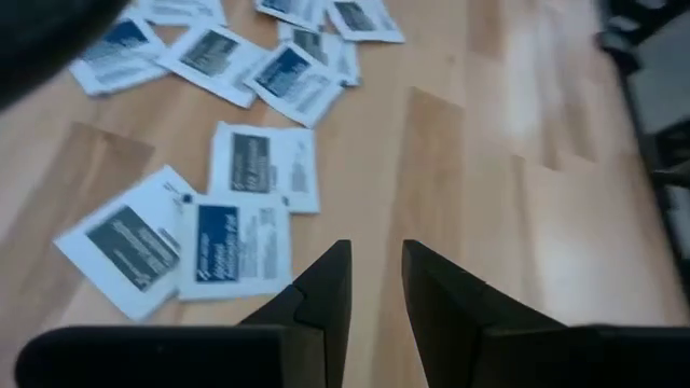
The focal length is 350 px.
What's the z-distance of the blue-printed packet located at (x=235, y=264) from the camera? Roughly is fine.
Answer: 16 cm
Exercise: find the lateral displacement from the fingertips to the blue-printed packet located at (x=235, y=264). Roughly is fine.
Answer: left by 6 cm
